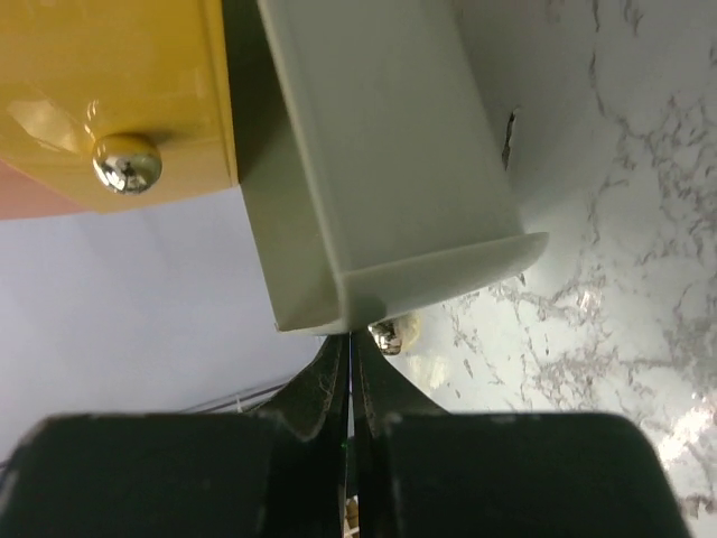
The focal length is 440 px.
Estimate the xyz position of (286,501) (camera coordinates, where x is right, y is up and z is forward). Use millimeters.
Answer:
(-6, -21, 40)

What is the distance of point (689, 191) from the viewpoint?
4.21 inches

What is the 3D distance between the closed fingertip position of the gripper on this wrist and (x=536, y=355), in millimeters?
90

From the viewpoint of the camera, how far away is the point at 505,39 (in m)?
0.153

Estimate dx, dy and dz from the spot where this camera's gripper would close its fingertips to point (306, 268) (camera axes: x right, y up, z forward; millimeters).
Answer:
(-26, 22, 96)

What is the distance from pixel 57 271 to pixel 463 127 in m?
0.602

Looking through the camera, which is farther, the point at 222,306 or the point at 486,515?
the point at 222,306

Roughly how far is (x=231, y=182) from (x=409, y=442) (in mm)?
239

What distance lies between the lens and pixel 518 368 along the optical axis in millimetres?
204

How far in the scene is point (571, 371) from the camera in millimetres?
168

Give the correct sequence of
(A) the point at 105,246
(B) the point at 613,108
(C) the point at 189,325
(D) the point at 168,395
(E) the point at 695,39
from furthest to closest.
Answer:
(D) the point at 168,395 > (C) the point at 189,325 > (A) the point at 105,246 > (B) the point at 613,108 > (E) the point at 695,39

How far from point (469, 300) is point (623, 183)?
116mm

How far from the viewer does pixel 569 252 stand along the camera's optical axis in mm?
152

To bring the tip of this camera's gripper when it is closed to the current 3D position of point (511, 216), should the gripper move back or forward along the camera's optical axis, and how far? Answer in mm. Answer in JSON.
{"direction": "back", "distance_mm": 19}

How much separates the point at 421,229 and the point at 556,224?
0.072 metres

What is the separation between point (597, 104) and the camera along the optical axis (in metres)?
0.125

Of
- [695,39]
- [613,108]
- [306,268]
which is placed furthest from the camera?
[306,268]

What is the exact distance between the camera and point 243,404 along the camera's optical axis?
2.716 ft

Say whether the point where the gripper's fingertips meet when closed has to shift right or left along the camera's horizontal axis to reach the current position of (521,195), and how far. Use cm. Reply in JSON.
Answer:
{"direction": "right", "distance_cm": 6.5}

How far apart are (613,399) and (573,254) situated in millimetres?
52

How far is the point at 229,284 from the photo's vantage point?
678 millimetres

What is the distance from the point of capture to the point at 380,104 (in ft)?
0.360

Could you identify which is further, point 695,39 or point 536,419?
point 695,39

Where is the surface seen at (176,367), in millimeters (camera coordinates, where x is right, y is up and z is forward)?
(-303, -164, 736)

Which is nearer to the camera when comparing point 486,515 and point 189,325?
point 486,515

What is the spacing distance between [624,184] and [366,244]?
0.080 m

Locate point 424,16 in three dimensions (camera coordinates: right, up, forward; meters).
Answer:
(0.020, 0.074, 0.128)
